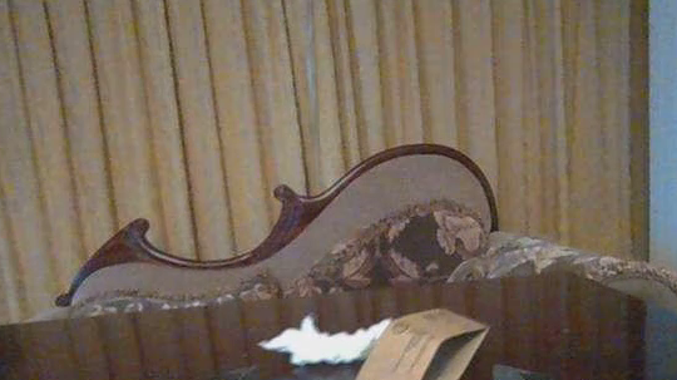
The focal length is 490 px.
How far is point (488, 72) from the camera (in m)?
2.345
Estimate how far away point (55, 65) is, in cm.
221.6
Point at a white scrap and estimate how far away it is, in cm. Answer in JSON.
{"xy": [307, 345], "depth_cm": 45.0}
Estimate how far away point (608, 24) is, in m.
2.340
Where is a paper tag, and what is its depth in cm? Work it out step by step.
Location: (425, 349)
Endpoints: (384, 333), (459, 378)
Apparent size = √((459 − 384)² + (378 − 333)²) = 87 px
Physical size ≈ 6.9 cm
Depth = focal length × physical size ÷ apparent size = 490 × 6.9 ÷ 87 = 38.9 cm
